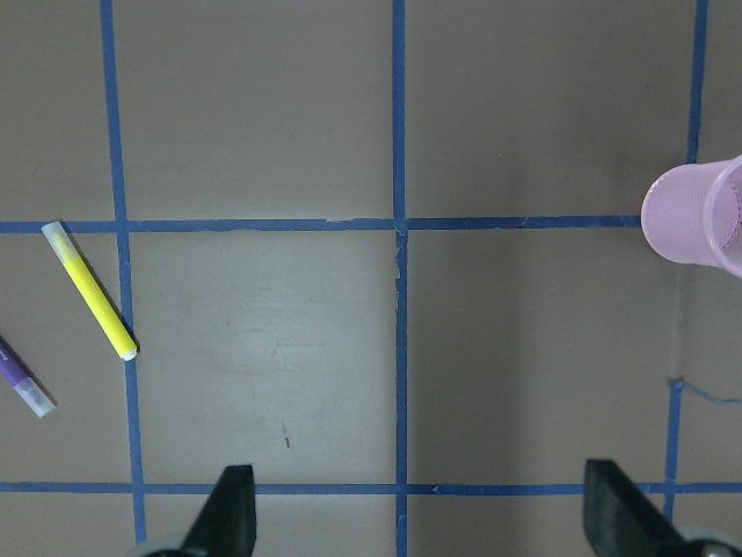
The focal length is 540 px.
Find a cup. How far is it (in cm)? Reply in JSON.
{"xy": [691, 208], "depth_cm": 37.6}
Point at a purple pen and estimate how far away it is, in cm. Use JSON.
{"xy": [12, 370], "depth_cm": 47.1}
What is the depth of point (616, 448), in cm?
47.9
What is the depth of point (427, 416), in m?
0.479
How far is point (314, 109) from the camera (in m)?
0.447
